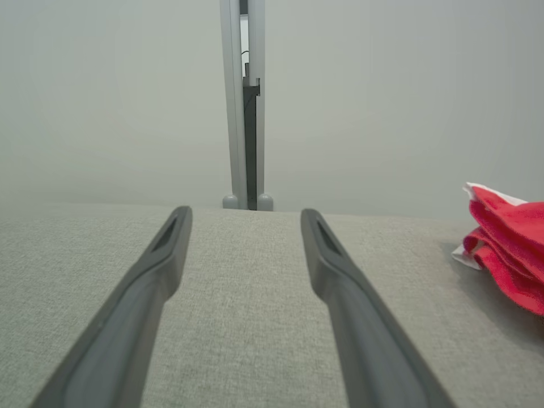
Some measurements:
* **camera proximity the point at (7, 204) vs the point at (438, 67):** The point at (7, 204)
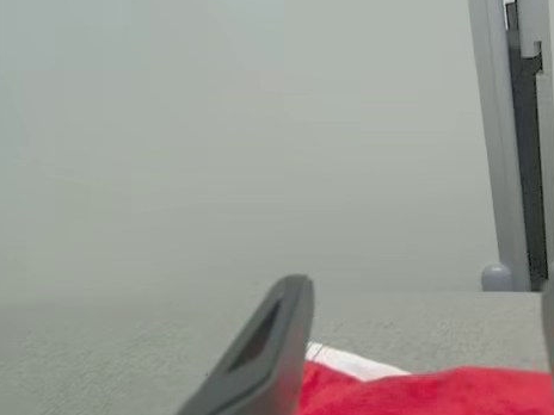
* **camera proximity the point at (391, 111) vs the point at (263, 365):** The point at (263, 365)
